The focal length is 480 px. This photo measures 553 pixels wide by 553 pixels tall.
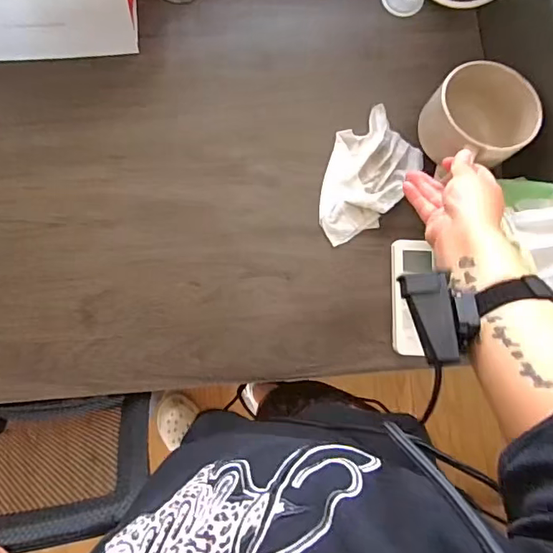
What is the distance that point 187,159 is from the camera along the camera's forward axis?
1.930 feet

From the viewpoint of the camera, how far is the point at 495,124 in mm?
594

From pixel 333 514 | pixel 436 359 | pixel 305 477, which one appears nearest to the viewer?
pixel 333 514

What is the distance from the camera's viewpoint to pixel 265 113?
600 mm

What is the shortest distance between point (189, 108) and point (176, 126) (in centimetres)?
3.0

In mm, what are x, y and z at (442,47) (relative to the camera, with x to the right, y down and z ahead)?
(214, -299, 626)

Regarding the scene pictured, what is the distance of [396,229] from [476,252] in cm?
20.4

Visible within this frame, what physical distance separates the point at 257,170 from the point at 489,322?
32.0cm

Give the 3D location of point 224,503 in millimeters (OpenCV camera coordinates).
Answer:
(-28, 115, 257)

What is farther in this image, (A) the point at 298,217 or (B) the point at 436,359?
(A) the point at 298,217

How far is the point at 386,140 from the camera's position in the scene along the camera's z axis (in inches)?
24.58

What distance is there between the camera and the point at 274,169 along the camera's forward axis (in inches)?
23.63

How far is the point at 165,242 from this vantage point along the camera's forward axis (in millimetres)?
576

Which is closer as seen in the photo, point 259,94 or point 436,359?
point 436,359

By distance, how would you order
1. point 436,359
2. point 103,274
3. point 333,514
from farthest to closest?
point 103,274 → point 436,359 → point 333,514

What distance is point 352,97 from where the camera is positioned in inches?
24.47

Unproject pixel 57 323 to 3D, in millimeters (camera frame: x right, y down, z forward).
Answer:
(-257, 55, 544)

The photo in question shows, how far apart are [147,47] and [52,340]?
1.273 ft

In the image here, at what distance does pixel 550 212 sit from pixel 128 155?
48.5 cm

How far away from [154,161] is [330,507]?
1.535ft

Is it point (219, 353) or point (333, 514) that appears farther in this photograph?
point (219, 353)

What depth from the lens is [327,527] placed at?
22.4cm

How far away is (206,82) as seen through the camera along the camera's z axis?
59.2 cm
